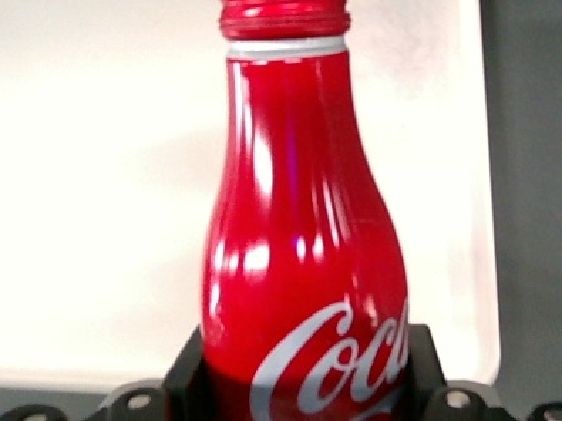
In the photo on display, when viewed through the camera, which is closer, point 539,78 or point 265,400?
point 265,400

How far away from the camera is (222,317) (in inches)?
4.69

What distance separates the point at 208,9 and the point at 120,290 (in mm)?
172

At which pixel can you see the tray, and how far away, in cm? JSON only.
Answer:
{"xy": [64, 132], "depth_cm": 32.0}

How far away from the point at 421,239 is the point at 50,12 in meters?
0.232

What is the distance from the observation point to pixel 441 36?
0.242 m

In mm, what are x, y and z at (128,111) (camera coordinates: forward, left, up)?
(304, 82, 54)

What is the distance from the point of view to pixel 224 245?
0.386ft

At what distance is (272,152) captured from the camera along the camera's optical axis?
109 millimetres

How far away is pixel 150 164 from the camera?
309mm

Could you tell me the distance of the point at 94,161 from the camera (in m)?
0.320

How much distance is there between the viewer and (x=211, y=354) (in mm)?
127

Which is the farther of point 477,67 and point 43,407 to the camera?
point 477,67

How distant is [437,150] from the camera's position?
0.257m

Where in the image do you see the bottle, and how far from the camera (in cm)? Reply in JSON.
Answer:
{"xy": [303, 276], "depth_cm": 10.9}

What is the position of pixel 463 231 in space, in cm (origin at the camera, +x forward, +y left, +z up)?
(26.3, -8.9, -1.0)

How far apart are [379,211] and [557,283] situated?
18.3 centimetres

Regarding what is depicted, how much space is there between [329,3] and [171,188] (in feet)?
0.713

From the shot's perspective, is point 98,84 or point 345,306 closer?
point 345,306
